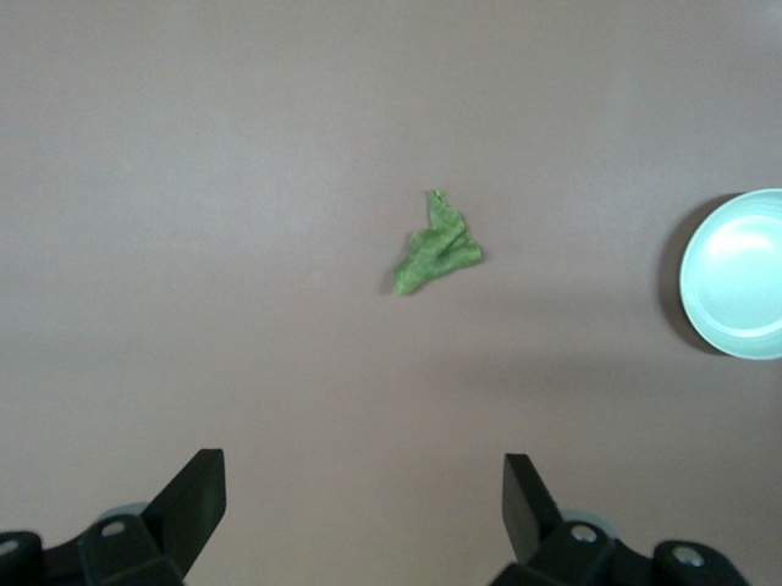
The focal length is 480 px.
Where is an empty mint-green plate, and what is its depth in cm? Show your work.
Pixel: (736, 275)
Edge pixels: (730, 199), (730, 354)
Apparent size = 354 - 199 = 155 px
Actual size ≈ 18.3 cm
Distance from the camera = focal length · actual size / apparent size = 480 · 18.3 / 155 = 56.7 cm
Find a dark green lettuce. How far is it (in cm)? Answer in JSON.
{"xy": [436, 248], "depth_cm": 54.9}
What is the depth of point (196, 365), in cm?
59.1
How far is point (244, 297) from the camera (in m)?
0.580
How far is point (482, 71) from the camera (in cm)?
54.4
